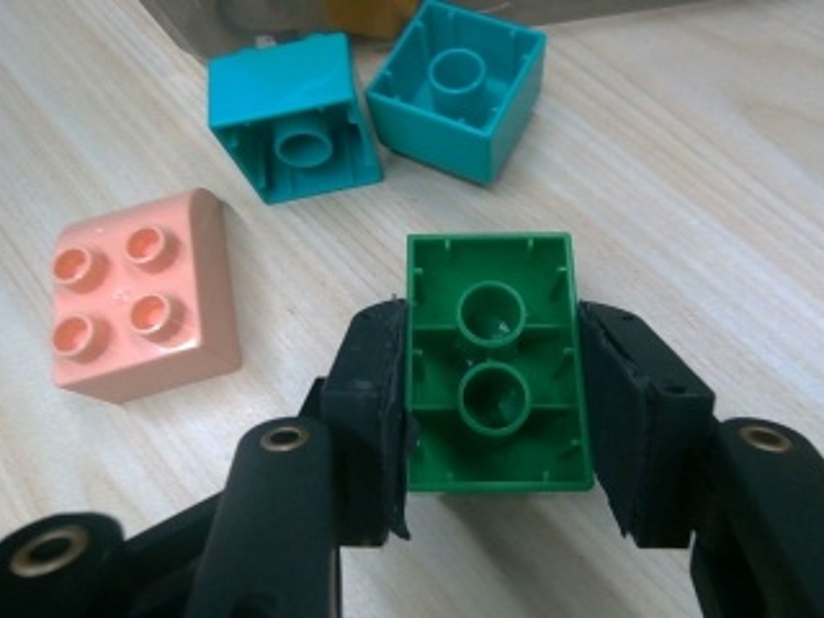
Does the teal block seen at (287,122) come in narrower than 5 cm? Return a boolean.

true

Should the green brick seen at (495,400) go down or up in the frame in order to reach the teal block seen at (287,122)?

up

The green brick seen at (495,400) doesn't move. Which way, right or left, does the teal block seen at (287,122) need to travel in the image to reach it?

right

